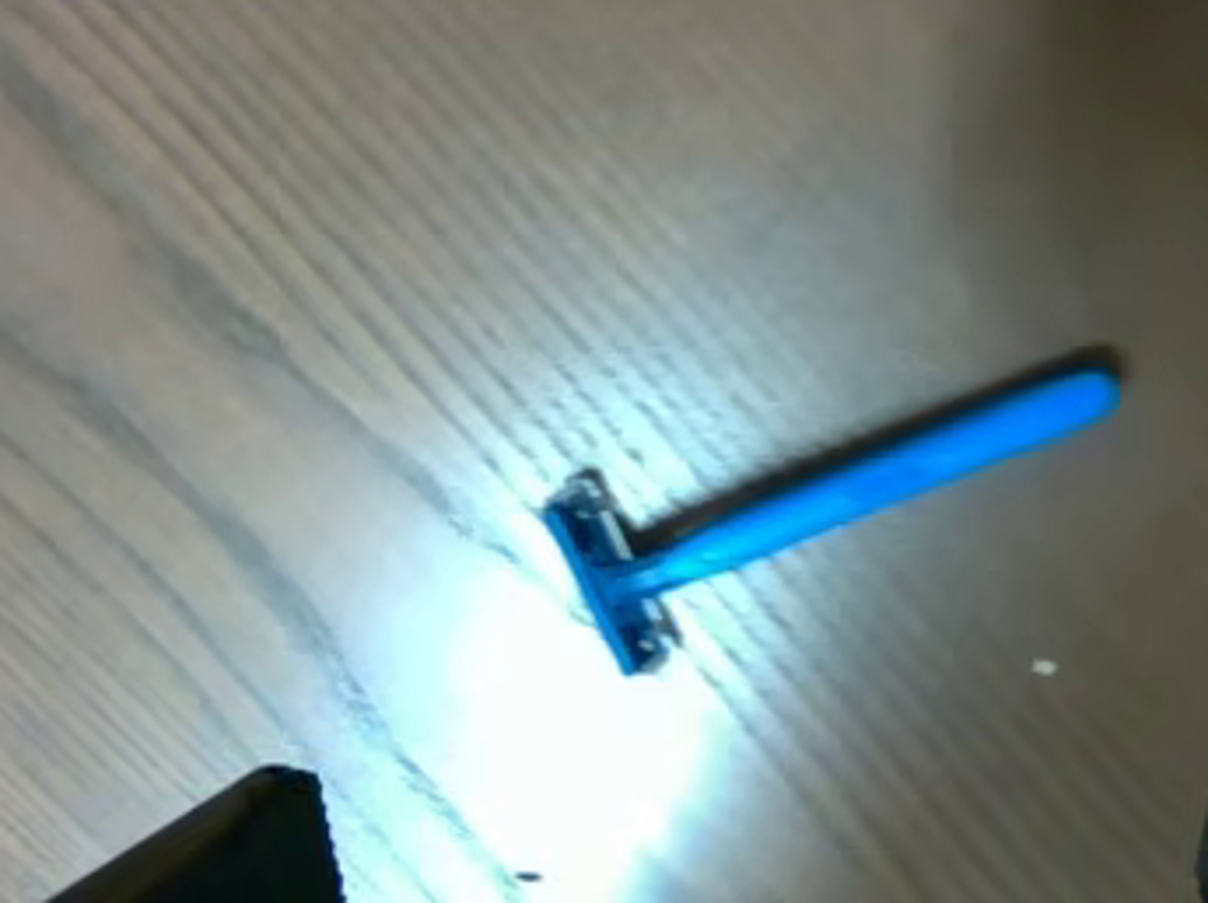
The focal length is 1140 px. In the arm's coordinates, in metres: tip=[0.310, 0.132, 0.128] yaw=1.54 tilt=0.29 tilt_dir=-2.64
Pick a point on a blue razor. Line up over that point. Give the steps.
Blue razor: at (814, 502)
Where the gripper would land: (839, 450)
Error right in the picture: about -0.004 m
Error up in the picture: about -0.010 m
Picture right, in the arm's axes = (cos(yaw), sin(yaw)) = (cos(1.54), sin(1.54)) = (0.031, 1.000)
Picture up, in the arm's axes = (-sin(yaw), cos(yaw)) = (-1.000, 0.031)
Move = error right * picture right + error up * picture up = -0.004 * (0.031, 1.000) + (-0.010) * (-1.000, 0.031) = (0.010, -0.004) m
New position = tip + move = (0.310, 0.132) + (0.010, -0.004) = (0.320, 0.128) m
Distance to move = sqrt(0.010^2 + (-0.004)^2) = 0.011 m
Lined up already (within 0.02 m)? 0.011 < 0.02, so yes
